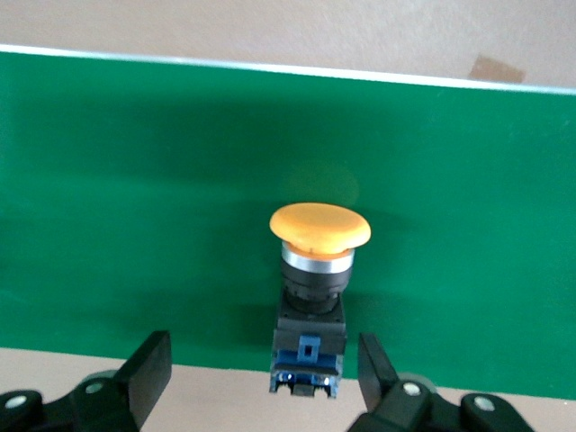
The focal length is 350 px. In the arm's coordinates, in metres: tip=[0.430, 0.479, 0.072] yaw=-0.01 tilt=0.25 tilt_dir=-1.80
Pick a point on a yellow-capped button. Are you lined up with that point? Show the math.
Yellow-capped button: pixel (319, 229)
Going straight down, the gripper lands at: (269, 330)
Offset right in the image ≈ 0.022 m
Offset up in the image ≈ 0.063 m
Image right, in the arm's axes = (cos(yaw), sin(yaw)) = (cos(-0.01), sin(-0.01)) = (1.000, -0.010)
Image up, in the arm's axes = (-sin(yaw), cos(yaw)) = (0.010, 1.000)
Move = offset right × image right + offset up × image up = 0.022 × (1.000, -0.010) + 0.063 × (0.010, 1.000) = (0.023, 0.063) m
Goal = tip + move = (0.430, 0.479) + (0.023, 0.063) = (0.453, 0.542) m
Distance to move = √(0.023² + 0.063²) = 0.067 m
Lined up (within 0.02 m)? 0.067 ≥ 0.02, so no
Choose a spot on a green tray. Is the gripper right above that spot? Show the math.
Green tray: pixel (148, 168)
Going straight down, the gripper lands at: (269, 330)
Offset right in the image ≈ -0.048 m
Offset up in the image ≈ 0.083 m
Image right, in the arm's axes = (cos(yaw), sin(yaw)) = (cos(-0.01), sin(-0.01)) = (1.000, -0.010)
Image up, in the arm's axes = (-sin(yaw), cos(yaw)) = (0.010, 1.000)
Move = offset right × image right + offset up × image up = -0.048 × (1.000, -0.010) + 0.083 × (0.010, 1.000) = (-0.047, 0.083) m
Goal = tip + move = (0.430, 0.479) + (-0.047, 0.083) = (0.383, 0.562) m
Distance to move = √((-0.047)² + 0.083²) = 0.095 m
Lined up (within 0.02 m)? 0.095 ≥ 0.02, so no
